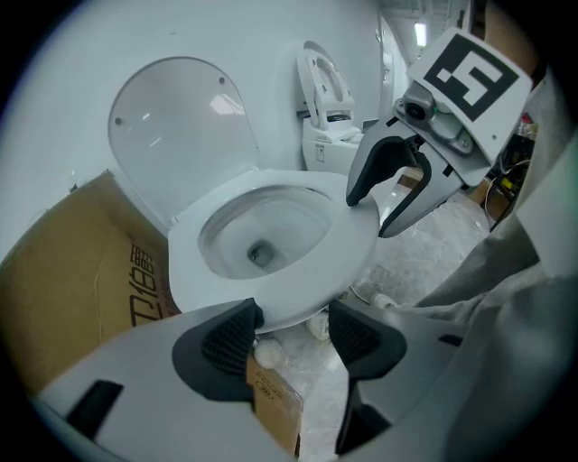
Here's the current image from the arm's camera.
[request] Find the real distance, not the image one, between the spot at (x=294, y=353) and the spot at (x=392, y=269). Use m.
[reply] Around 0.596 m.
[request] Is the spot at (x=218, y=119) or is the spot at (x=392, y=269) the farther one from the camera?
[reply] The spot at (x=392, y=269) sits farther back.
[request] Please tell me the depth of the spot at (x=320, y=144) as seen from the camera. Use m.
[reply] It's 0.669 m away.
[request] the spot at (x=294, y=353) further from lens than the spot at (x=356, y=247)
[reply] Yes
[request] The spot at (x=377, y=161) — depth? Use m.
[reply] Depth: 0.135 m.
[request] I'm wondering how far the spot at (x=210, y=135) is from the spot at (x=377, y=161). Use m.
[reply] Estimated: 0.387 m.
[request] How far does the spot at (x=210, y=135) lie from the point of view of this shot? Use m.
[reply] 0.284 m, roughly.
